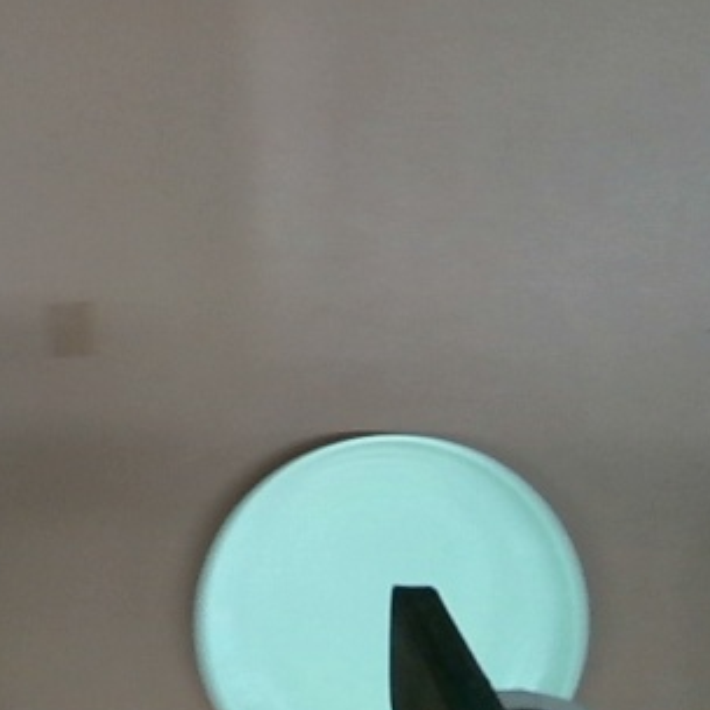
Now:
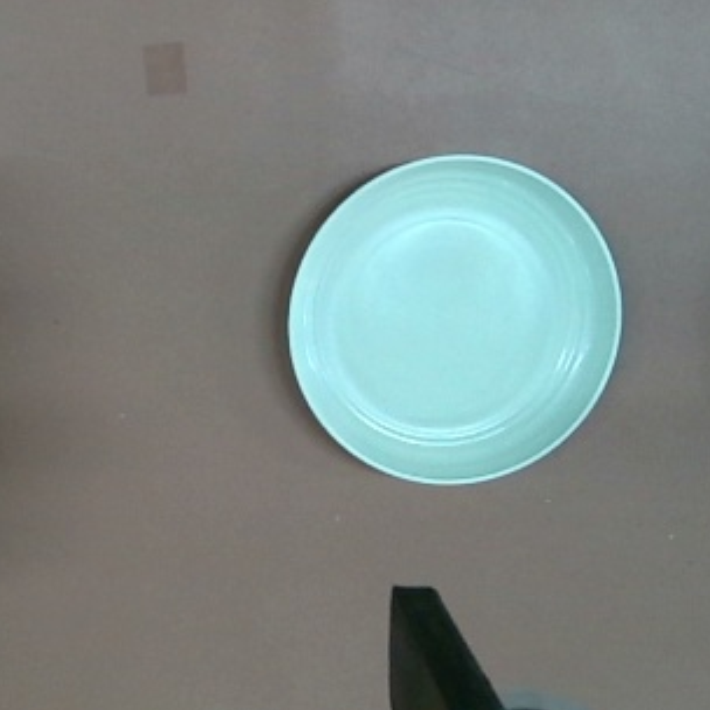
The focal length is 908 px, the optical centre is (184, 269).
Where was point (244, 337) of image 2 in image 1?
[157, 624]
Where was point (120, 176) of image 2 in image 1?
[21, 444]
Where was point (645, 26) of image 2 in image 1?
[603, 283]
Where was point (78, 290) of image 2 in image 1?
out of view
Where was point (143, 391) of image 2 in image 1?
[45, 682]
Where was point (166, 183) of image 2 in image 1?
[72, 452]
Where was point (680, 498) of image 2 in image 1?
out of view
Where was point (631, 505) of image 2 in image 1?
out of view
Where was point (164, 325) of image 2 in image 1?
[69, 609]
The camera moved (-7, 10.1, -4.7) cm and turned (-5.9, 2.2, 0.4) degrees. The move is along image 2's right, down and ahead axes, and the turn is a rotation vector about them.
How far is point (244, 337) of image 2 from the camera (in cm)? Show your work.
Same point in image 1: (157, 624)
Lens distortion: small
Corrected for the turn = (157, 624) rotated by (5.9, -2.2, -0.4) degrees = (126, 521)
Disparity in y = 521 − 337 = 184 px
Pixels from centre = 521 − 269 = 252 px
Depth = (focal length × move down − pixels from centre × move ahead) ÷ disparity = (908 × 10.1 − 252 × (-4.7)) ÷ 184 = (9170.8 − (-1184.4)) ÷ 184 = 10355.2 ÷ 184 = 56.3 cm
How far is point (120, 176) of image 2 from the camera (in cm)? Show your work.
Same point in image 1: (21, 444)
Lens distortion: small
Corrected for the turn = (21, 444) rotated by (5.9, -2.2, -0.4) degrees = (-12, 351)
Disparity in y = 351 − 176 = 175 px
Pixels from centre = 351 − 269 = 82 px
Depth = (focal length × move down − pixels from centre × move ahead) ÷ disparity = (908 × 10.1 − 82 × (-4.7)) ÷ 175 = (9170.8 − (-385.4)) ÷ 175 = 9556.2 ÷ 175 = 54.6 cm
